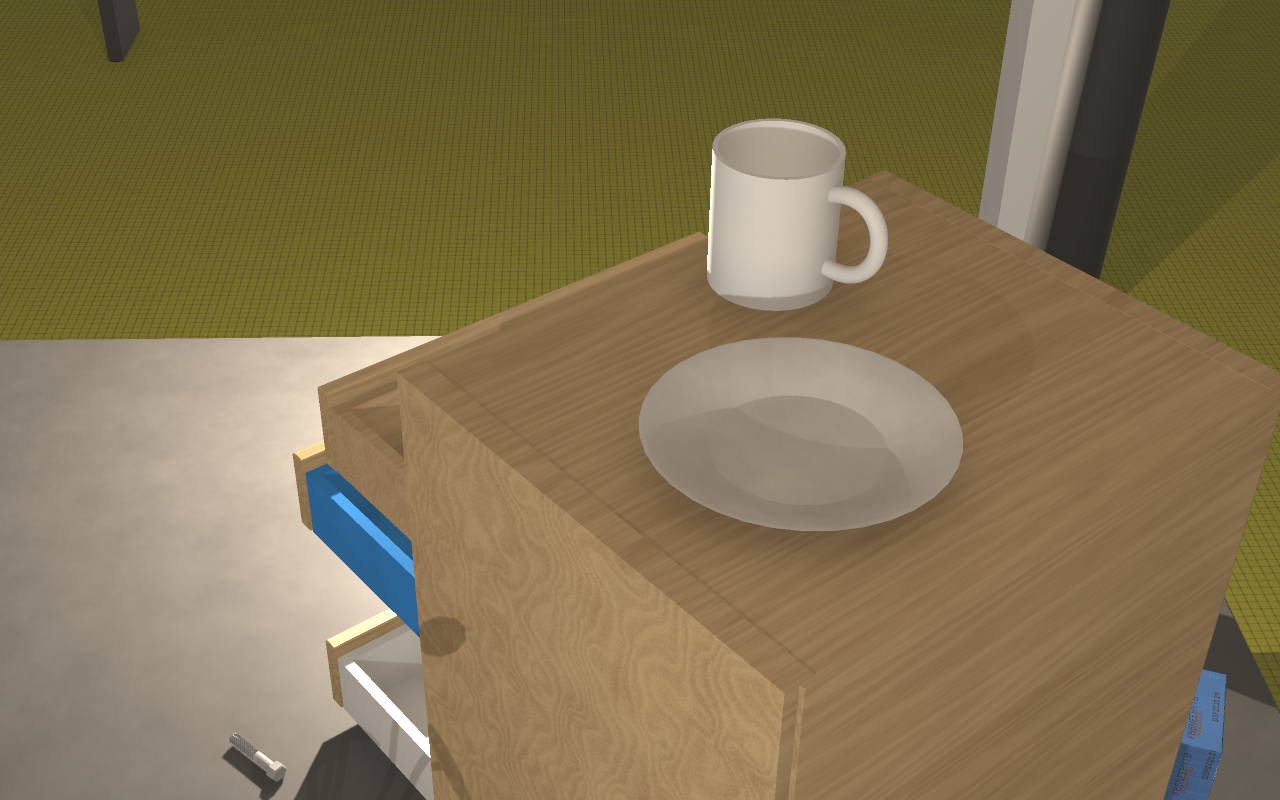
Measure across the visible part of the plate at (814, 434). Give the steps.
Actual size ≈ 16.2 cm
Opposite edges: (639, 434), (962, 434)
Size in pixels = 962 - 639 = 323 px
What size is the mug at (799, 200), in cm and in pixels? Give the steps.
Actual size ≈ 10.9 cm
Opposite edges: (795, 308), (803, 122)
Size in pixels = √((803 - 795)² + (308 - 122)²) = 186 px
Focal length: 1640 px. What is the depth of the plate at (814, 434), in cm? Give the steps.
Depth = focal length × actual size / size in pixels = 1640 × 16.2 / 323 = 82.3 cm
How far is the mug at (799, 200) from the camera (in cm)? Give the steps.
Depth = focal length × actual size / size in pixels = 1640 × 10.9 / 186 = 96.1 cm
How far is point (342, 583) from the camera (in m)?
1.400
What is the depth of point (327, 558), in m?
1.426
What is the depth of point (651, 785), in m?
0.830
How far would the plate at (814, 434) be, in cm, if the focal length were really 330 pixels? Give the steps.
Depth = focal length × actual size / size in pixels = 330 × 16.2 / 323 = 16.6 cm
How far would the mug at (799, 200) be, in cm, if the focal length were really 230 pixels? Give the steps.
Depth = focal length × actual size / size in pixels = 230 × 10.9 / 186 = 13.5 cm
